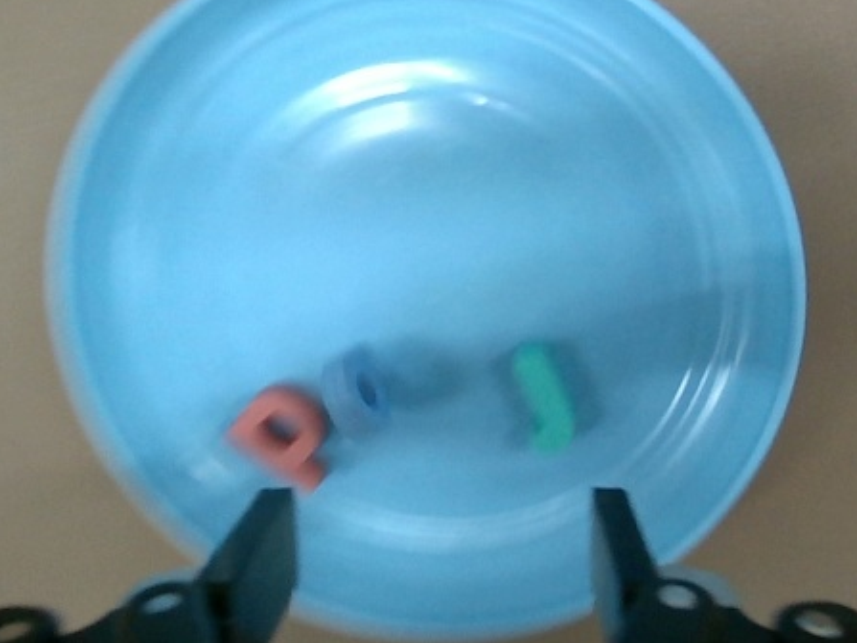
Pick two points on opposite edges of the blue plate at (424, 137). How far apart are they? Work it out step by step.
True size ≈ 19.8 cm
Opposite edges: (104, 83), (753, 473)
Size in the image = √((753 − 104)² + (473 − 83)²) = 757 px
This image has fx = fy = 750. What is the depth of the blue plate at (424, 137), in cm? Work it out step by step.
Distance from the camera = focal length × true size / size in the image = 750 × 19.8 / 757 = 19.6 cm
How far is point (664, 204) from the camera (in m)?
0.202
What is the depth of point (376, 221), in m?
0.209
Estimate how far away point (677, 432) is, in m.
0.216
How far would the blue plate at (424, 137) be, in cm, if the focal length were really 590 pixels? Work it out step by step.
Distance from the camera = focal length × true size / size in the image = 590 × 19.8 / 757 = 15.4 cm
